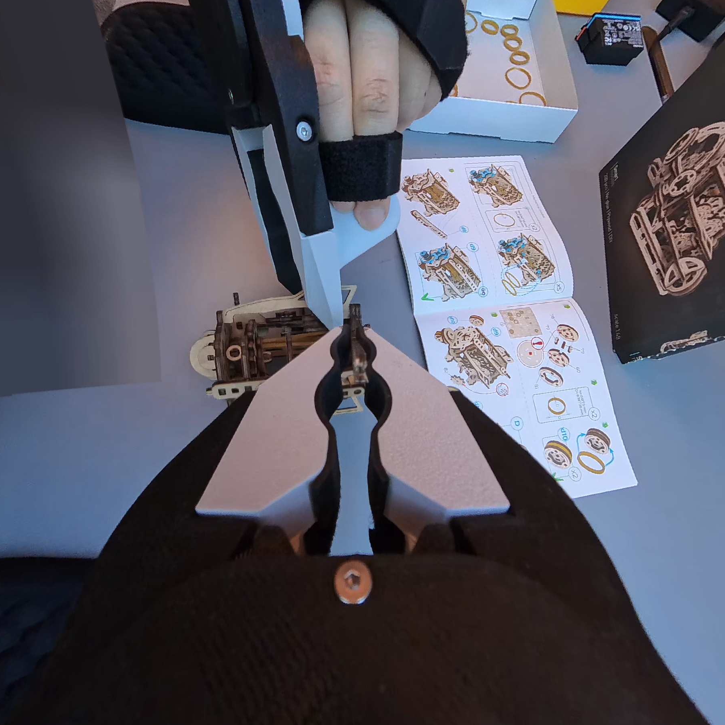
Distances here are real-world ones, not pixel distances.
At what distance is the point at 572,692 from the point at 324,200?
0.483 ft

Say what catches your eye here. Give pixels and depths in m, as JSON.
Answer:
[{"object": "open instruction booklet", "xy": [494, 304], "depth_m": 0.269}, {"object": "black battery", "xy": [612, 37], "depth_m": 0.343}, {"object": "black kit box", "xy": [682, 242], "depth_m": 0.223}]

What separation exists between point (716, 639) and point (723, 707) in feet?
0.119

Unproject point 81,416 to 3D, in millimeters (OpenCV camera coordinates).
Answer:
(-185, 35, 212)

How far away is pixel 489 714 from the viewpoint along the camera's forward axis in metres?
0.039

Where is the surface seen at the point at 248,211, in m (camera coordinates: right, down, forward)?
(-0.095, -0.126, 0.265)

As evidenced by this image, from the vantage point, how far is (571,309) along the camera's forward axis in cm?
27.2

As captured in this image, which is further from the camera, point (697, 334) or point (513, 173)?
point (513, 173)

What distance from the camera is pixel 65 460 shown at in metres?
0.205

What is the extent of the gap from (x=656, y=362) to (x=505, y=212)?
0.585 feet

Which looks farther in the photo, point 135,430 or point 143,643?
point 135,430

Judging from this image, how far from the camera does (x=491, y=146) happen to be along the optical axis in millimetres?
314

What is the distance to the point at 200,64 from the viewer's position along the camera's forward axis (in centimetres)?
27.5

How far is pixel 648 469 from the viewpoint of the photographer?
0.812 ft

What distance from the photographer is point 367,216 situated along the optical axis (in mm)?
153

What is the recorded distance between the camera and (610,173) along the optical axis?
0.304 meters

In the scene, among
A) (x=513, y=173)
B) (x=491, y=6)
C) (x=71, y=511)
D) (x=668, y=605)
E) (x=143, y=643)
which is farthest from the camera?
(x=491, y=6)

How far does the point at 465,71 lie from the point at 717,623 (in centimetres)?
51.0
